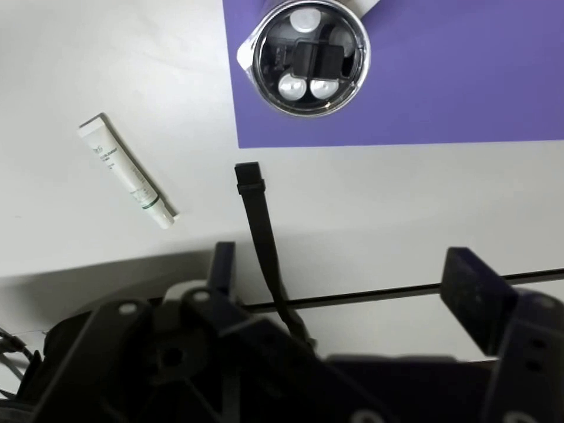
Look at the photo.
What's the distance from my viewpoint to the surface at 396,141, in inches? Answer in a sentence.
The distance between the lens and the surface at 396,141 is 17.4 in.
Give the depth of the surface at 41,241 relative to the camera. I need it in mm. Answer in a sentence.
The camera sees the surface at 41,241 at a depth of 536 mm.
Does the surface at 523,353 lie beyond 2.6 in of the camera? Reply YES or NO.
YES.
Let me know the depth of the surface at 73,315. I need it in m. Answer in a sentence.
The distance between the lens and the surface at 73,315 is 0.618 m.
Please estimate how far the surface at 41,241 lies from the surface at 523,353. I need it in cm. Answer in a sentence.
The surface at 523,353 lies at a distance from the surface at 41,241 of about 56.9 cm.
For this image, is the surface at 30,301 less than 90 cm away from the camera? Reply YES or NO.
YES.
